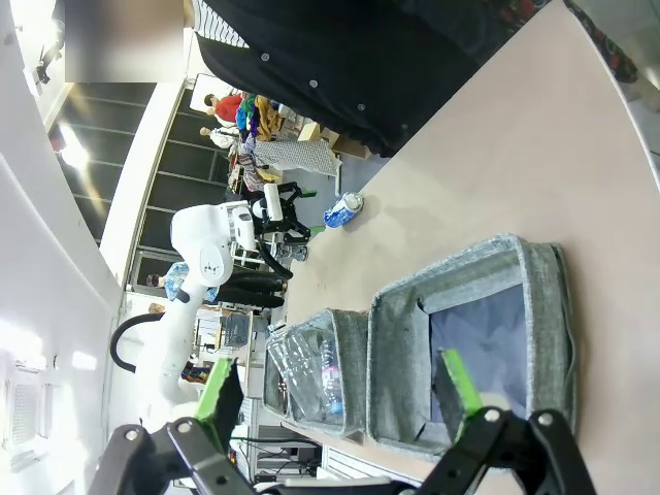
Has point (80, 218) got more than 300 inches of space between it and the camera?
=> no
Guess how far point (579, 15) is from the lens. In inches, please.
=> 13.1
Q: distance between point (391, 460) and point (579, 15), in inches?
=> 28.7
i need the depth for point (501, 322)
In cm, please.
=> 39.6
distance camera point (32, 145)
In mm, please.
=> 2110
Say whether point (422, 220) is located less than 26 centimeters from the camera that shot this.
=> no
